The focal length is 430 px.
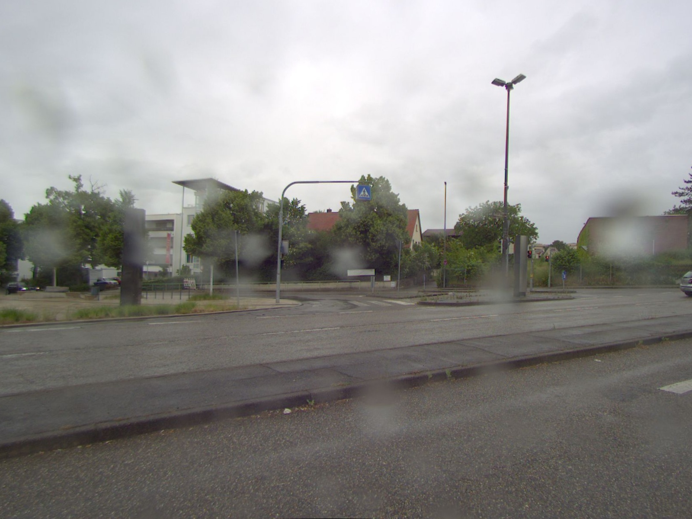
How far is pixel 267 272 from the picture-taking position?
4904 cm

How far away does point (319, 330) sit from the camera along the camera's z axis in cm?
953

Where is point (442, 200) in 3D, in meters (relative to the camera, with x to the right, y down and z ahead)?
(9.65, -5.70, 43.11)

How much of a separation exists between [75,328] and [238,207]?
4061 cm

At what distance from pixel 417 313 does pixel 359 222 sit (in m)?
29.7

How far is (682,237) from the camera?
68.4 metres

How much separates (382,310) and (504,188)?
1046cm

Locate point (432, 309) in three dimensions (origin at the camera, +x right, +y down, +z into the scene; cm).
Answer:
(284, 157, 1405)

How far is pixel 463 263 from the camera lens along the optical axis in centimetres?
4330

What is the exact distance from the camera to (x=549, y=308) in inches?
590

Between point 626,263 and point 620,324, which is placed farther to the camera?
point 626,263

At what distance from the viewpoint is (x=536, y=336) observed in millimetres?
7913

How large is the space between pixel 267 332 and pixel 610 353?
20.7 feet

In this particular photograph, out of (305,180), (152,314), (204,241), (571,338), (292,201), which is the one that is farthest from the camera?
(292,201)

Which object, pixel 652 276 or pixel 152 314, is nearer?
pixel 152 314

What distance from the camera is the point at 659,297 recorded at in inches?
791

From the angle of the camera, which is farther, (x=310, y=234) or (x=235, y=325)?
(x=310, y=234)

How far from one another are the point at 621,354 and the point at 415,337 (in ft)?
11.4

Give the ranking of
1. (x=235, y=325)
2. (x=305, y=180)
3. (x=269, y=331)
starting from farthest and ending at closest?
(x=305, y=180), (x=235, y=325), (x=269, y=331)

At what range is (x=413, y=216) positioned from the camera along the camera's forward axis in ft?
212

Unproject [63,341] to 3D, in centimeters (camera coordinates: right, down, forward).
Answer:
(-525, 147, 773)

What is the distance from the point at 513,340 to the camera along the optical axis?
24.6 feet

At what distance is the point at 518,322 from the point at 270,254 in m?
39.4
